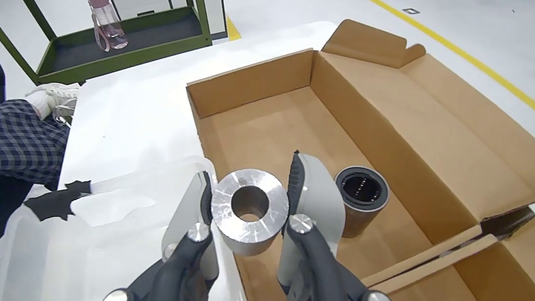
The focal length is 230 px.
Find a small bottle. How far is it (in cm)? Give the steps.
Position in the image: (108, 30)
Endpoints: (94, 24), (117, 15)
Span in the image = √((117 − 94)² + (24 − 15)²) = 25 px
Physical span ≈ 9.8 cm
Distance from the camera = focal length × physical span ÷ span in the image = 230 × 9.8 ÷ 25 = 90.2 cm
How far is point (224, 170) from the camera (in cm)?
32.5
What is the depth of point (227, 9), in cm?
212.9
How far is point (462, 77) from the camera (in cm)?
137.1
